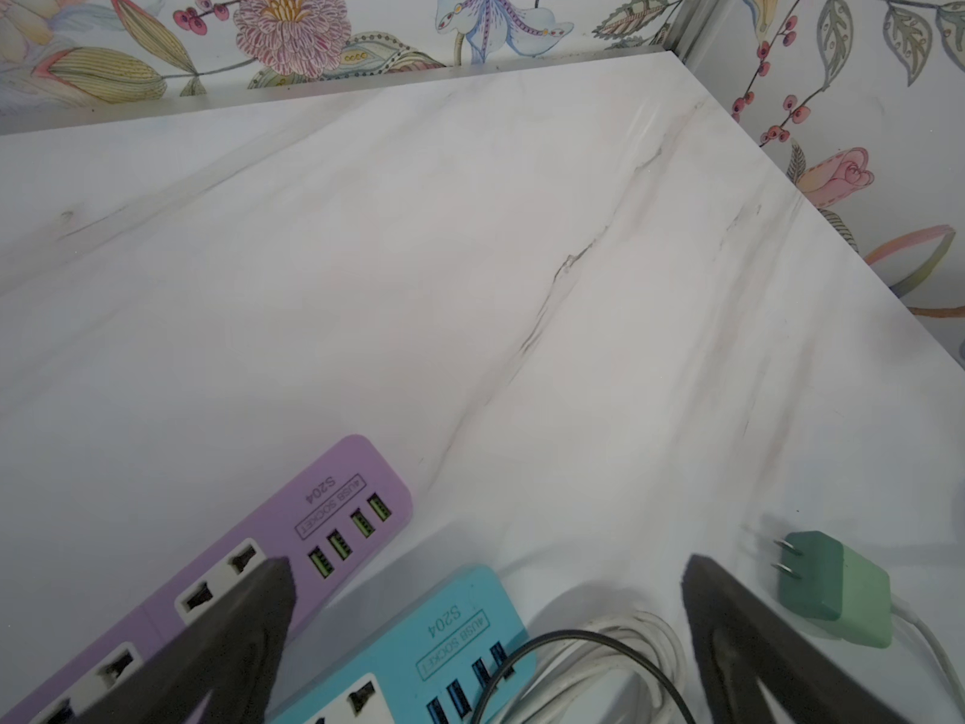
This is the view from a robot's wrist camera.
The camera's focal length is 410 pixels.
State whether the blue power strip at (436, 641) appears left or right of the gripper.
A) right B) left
B)
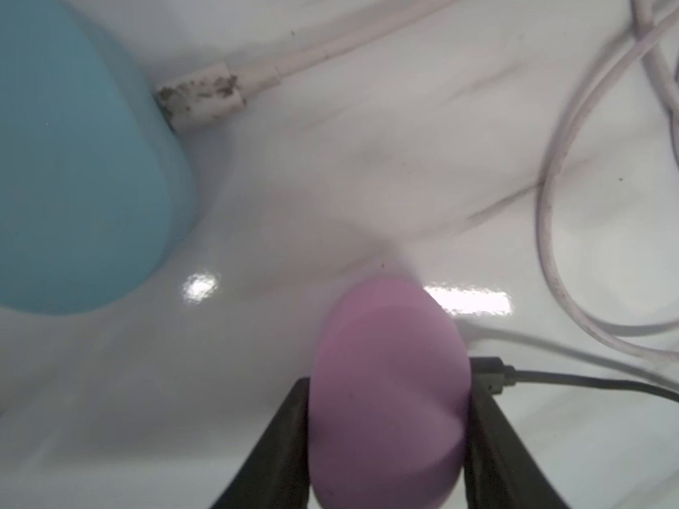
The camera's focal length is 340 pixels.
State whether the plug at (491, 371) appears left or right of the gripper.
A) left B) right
B)
